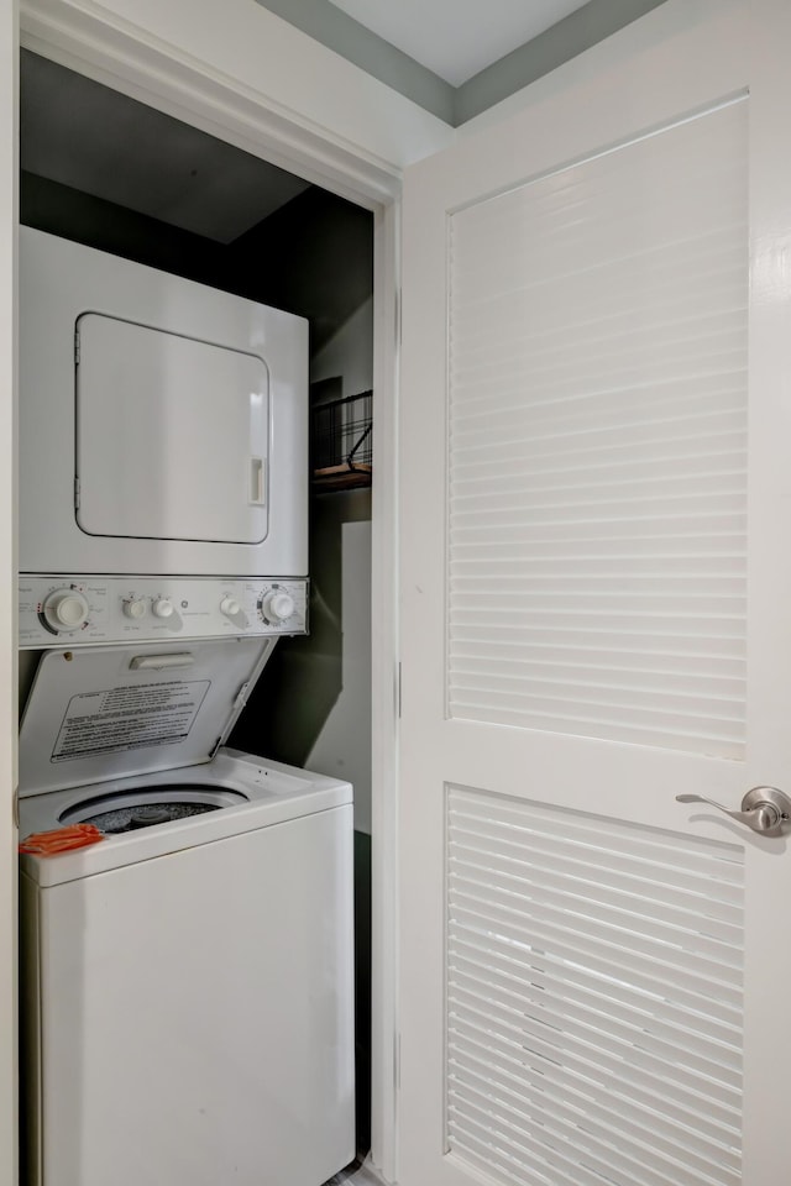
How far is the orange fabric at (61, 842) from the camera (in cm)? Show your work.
Edge pixels: (18, 850), (101, 831)
Physical size ≈ 15.1 cm
Apparent size = sqrt((101 - 18)^2 + (850 - 831)^2) = 85 px
Focal length ≈ 730 px
Distance from the camera = focal length * physical size / apparent size = 730 * 15.1 / 85 = 129.7 cm
